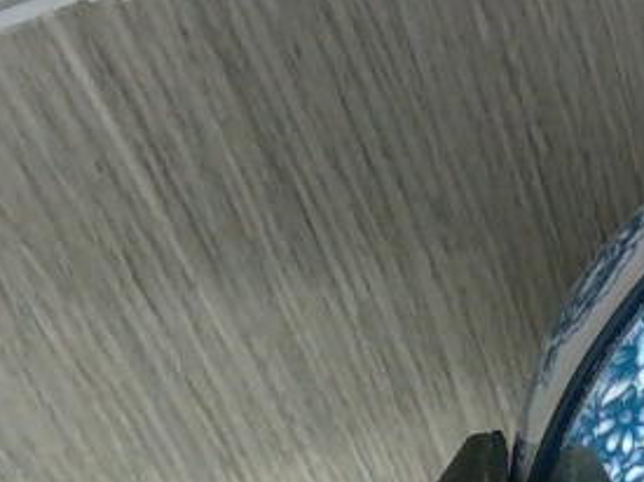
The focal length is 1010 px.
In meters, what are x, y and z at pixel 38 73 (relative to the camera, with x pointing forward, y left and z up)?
(0.152, 0.037, 0.022)

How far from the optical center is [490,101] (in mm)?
166

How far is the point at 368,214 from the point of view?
168mm

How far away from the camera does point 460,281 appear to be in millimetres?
175

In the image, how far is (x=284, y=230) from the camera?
6.53 inches

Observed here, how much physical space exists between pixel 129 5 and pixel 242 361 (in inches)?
2.25

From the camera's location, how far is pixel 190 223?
0.163 metres

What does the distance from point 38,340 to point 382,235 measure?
0.180 feet

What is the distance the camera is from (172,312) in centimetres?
16.6

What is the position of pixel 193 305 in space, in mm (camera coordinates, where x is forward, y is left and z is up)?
(167, 19, -10)

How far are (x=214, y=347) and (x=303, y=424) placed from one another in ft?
0.070

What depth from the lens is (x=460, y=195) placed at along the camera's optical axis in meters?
0.170

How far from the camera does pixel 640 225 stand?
12.8cm

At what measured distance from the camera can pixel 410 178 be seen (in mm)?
167

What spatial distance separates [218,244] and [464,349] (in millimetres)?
47

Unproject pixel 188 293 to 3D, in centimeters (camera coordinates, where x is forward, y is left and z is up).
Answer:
(16.6, 2.0, -0.9)

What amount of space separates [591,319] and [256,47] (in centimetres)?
6.7
